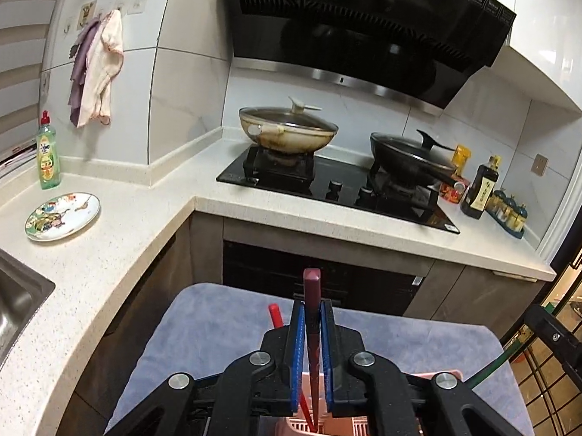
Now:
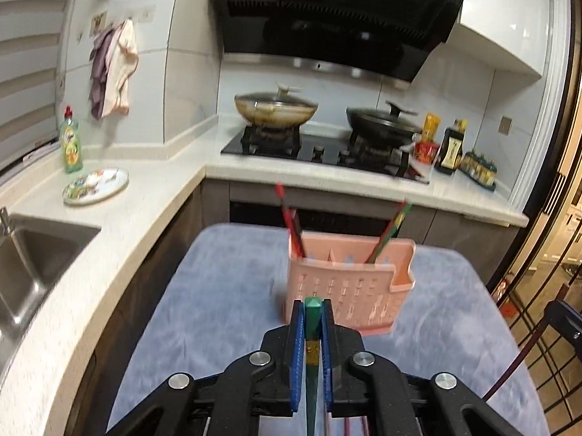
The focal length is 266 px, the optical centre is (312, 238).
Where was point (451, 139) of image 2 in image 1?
[485, 179]
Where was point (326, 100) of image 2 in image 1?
[347, 122]
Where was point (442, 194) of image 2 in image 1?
[472, 248]
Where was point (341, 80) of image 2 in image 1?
[365, 98]
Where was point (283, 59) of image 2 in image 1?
[301, 69]
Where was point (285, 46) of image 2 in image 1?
[305, 54]
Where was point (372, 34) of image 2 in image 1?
[403, 48]
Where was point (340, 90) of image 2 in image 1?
[364, 110]
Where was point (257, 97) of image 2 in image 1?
[266, 113]
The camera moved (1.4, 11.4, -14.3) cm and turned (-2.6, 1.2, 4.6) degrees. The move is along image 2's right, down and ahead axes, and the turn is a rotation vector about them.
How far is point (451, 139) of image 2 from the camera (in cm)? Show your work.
Match in image 1: (485, 179)
Lens distortion: too large to triangulate
Estimated depth: about 99.9 cm
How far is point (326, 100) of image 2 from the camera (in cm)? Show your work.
Match in image 1: (347, 122)
Lens distortion: too large to triangulate
Estimated depth: about 116.6 cm
